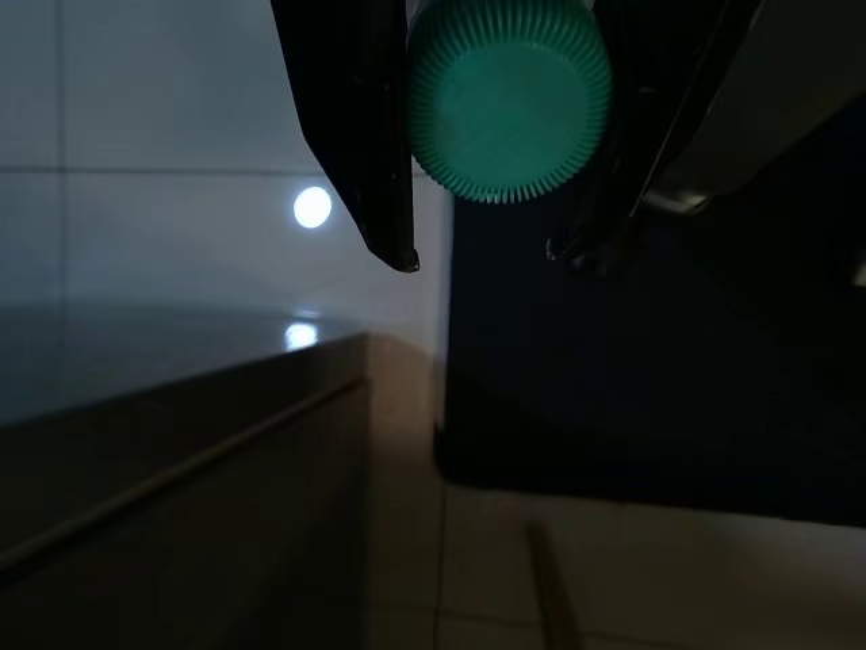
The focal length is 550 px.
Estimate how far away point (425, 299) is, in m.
0.710
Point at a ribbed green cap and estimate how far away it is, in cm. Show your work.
Pixel: (508, 94)
Edges: (407, 102), (610, 102)
Size in the image = 610 − 407 = 203 px
Physical size ≈ 2.8 cm
Distance = focal length × physical size ÷ size in the image = 550 × 2.8 ÷ 203 = 7.6 cm
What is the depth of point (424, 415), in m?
0.724
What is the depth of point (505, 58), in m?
0.072
